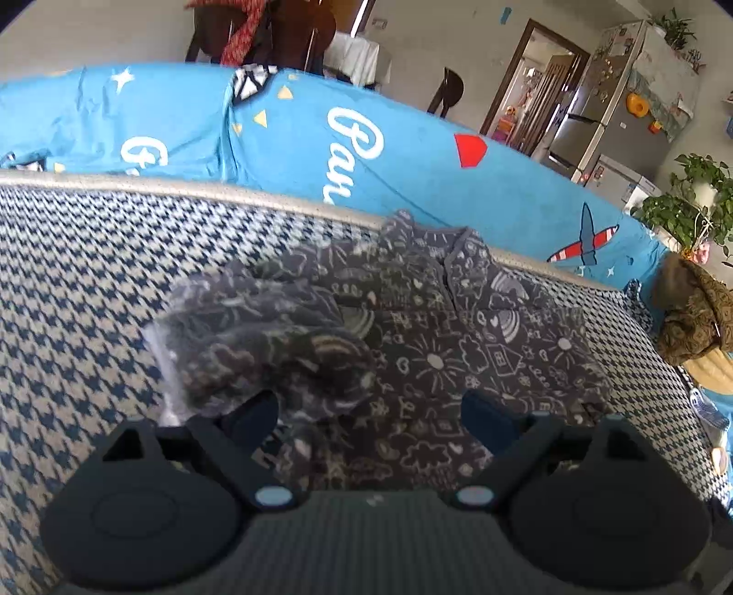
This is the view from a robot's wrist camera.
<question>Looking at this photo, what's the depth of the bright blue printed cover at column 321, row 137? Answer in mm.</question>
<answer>The depth is 401 mm.</answer>
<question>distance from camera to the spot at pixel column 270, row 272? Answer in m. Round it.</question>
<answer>The depth is 0.31 m.</answer>
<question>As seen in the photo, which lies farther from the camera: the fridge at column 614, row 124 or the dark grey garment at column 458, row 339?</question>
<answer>The fridge, I'd say.</answer>
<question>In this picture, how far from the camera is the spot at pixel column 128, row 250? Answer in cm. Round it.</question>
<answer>The camera is 28 cm from the spot at pixel column 128, row 250.</answer>
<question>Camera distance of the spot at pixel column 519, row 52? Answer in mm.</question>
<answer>Roughly 2816 mm.</answer>
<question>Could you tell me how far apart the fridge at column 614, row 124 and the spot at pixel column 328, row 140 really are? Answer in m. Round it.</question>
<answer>About 2.10 m apart.</answer>
